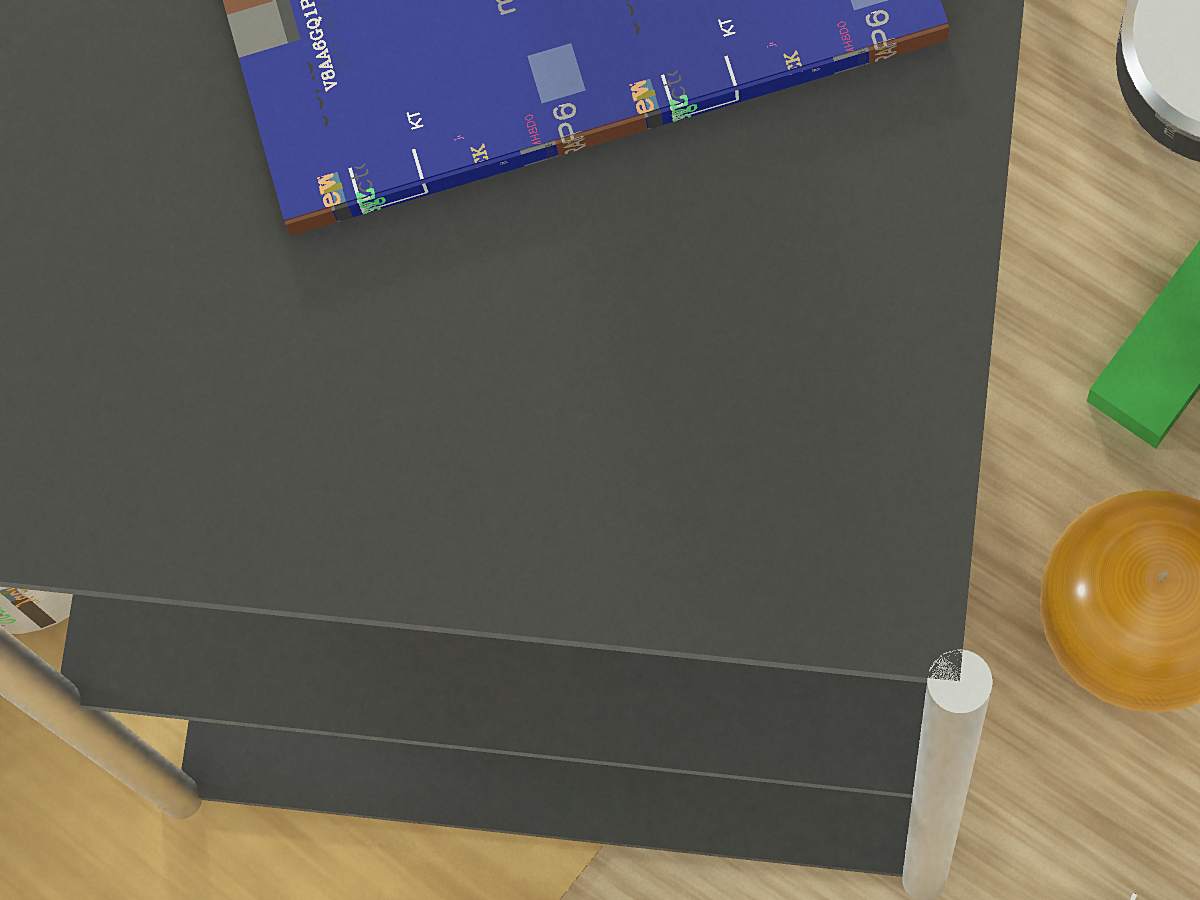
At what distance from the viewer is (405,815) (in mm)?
1228

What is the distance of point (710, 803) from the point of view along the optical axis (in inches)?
48.07

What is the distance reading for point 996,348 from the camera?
1.265 m

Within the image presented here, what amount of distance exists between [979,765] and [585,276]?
424 millimetres

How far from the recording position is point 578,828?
4.010 feet

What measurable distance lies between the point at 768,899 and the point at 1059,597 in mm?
155

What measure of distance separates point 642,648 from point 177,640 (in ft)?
0.836

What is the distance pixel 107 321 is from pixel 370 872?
411 millimetres

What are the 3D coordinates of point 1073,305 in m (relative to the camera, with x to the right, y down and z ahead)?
(0.178, -0.054, 1.267)

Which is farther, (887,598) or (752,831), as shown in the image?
(752,831)

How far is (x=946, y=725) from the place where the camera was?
848 mm

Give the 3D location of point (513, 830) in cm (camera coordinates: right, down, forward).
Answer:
(-3.1, 13.8, 122.4)

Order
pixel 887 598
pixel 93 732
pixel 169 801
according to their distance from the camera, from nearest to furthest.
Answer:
pixel 887 598 < pixel 93 732 < pixel 169 801

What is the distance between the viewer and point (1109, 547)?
1.174 metres

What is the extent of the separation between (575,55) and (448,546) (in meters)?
0.131

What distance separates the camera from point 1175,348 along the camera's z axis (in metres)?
1.242

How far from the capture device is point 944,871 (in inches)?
45.09

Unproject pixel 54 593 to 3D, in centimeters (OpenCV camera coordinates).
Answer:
(-19.8, 5.2, 122.3)

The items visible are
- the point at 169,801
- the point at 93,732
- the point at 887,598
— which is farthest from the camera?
the point at 169,801

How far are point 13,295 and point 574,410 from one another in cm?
15.0

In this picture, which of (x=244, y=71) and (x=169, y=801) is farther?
(x=169, y=801)

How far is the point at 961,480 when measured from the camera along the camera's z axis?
84.1 centimetres

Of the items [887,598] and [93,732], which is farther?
[93,732]
